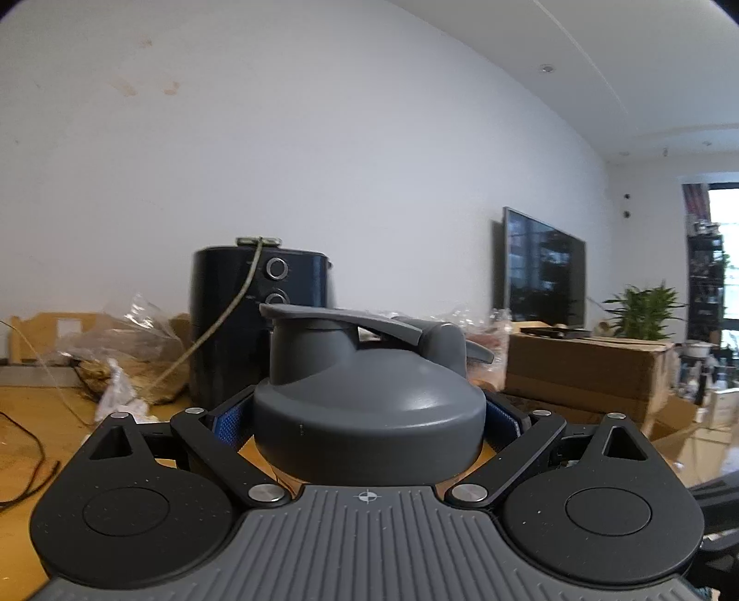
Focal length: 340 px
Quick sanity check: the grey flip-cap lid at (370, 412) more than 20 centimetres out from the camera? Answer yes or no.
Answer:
No
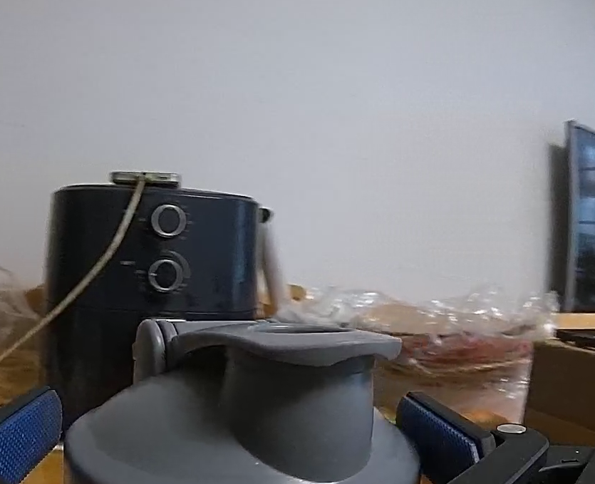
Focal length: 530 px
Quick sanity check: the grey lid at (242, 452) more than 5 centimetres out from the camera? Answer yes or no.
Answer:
Yes
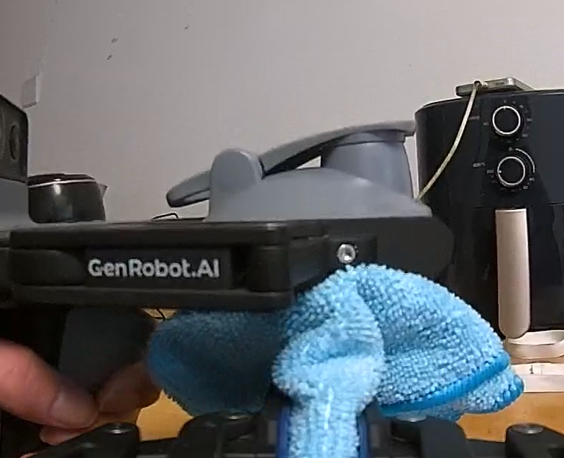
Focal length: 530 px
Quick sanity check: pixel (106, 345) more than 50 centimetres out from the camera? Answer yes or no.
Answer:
No
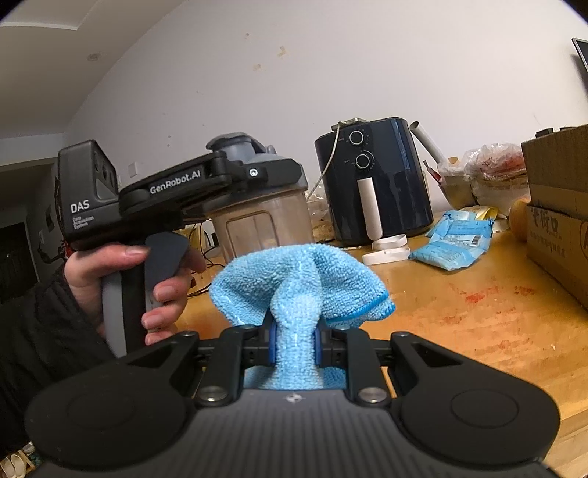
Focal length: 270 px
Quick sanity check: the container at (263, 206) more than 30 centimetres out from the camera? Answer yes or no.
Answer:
No
